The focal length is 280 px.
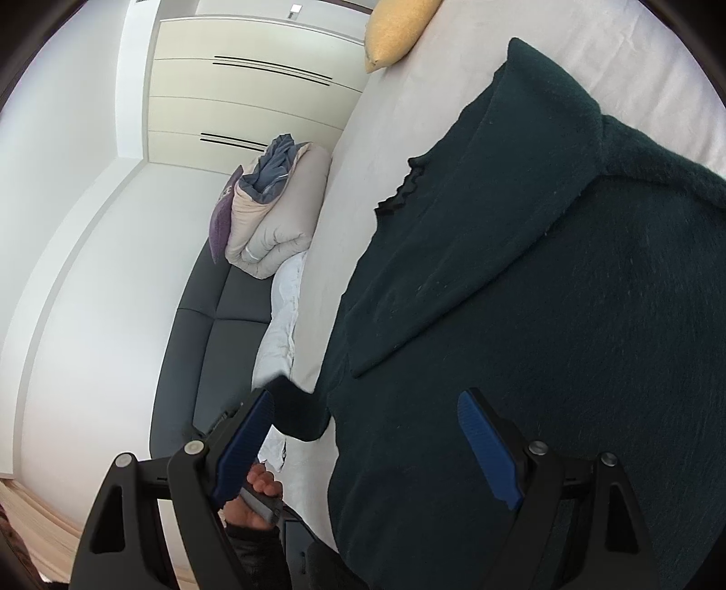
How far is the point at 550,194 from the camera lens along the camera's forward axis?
124 mm

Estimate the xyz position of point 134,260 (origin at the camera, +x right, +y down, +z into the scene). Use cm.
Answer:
(-152.8, -36.7, 141.3)

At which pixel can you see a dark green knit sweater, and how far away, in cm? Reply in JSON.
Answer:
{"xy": [521, 317], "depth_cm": 13.9}

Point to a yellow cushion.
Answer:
(394, 32)

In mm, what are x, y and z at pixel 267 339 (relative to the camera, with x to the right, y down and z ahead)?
(-413, 106, 1186)

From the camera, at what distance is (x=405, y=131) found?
0.402 meters

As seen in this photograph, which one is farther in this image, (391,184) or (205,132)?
(205,132)

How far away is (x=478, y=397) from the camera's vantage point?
0.100 metres

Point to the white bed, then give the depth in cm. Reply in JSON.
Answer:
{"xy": [389, 135], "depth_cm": 48.5}

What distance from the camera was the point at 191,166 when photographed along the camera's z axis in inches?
78.20

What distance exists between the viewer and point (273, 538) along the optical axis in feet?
0.850

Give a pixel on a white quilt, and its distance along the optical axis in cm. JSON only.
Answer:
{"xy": [282, 317], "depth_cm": 119.8}

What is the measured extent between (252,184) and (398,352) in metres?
1.187

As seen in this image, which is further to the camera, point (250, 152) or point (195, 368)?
point (250, 152)

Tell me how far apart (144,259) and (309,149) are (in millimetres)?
1299

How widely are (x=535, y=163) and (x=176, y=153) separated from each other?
110.73 inches

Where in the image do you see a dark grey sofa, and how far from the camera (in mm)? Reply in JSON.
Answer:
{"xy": [209, 344], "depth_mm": 1314}

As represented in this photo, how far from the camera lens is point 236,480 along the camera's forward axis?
6.9 centimetres

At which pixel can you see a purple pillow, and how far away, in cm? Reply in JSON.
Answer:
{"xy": [221, 219], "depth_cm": 117.6}

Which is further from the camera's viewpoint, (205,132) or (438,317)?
(205,132)

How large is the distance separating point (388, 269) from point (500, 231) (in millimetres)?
165

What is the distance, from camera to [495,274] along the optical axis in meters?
0.162

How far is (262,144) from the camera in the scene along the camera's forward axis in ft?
6.519
